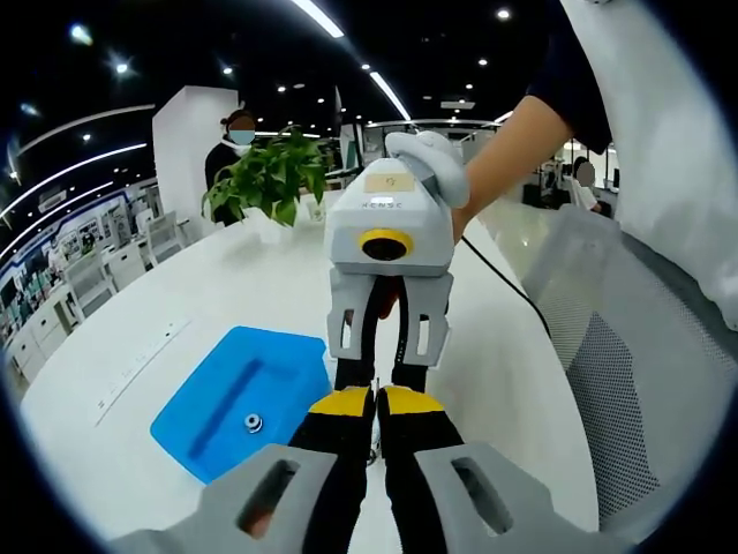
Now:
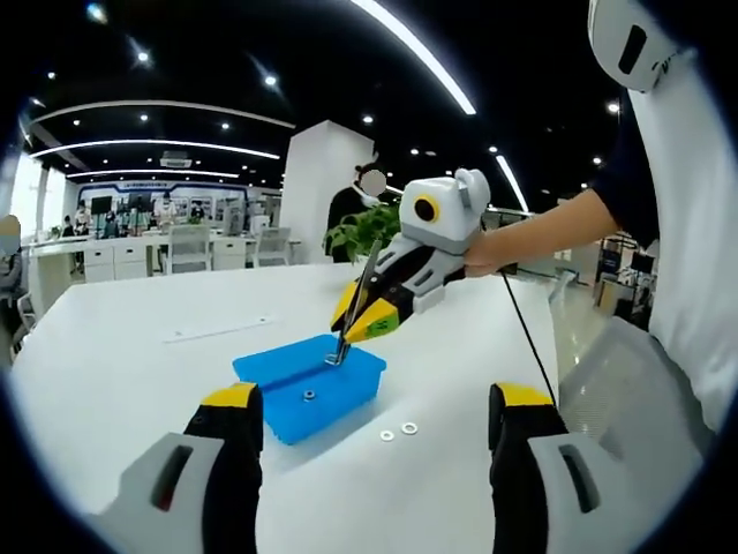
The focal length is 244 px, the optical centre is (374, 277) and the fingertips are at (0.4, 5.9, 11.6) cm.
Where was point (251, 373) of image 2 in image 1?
[178, 428]
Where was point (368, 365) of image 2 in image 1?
[304, 350]
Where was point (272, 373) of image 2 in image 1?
[201, 412]
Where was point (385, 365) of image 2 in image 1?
[323, 343]
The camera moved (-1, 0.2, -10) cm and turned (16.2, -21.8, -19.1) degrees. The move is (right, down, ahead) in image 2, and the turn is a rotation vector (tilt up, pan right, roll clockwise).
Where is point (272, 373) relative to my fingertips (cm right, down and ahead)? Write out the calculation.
Same point in image 1: (201, 412)
Lens distortion: noticeable, but triangulation still works here
With the camera's turn undone = (201, 412) rotated by (-16.2, 21.8, 19.1) degrees = (257, 425)
Shift in y = 425 - 373 = 52 px
Pixels from centre = 425 - 277 = 148 px
Depth = (focal length * move down - pixels from centre * move ahead) / shift = (244 * 0.2 - 148 * (-10)) / 52 = (48.8 - (-1480)) / 52 = 1528.8 / 52 = 29.4 cm
Right of the camera: about -13.8 cm
Down from the camera: about 13.1 cm
From the fingertips = (right, down, depth) - fingertips = (-13.8, 13.1, 29.4) - (0.4, 5.9, 11.6) = (-14.2, 7.2, 17.8) cm
Between the fingers? no
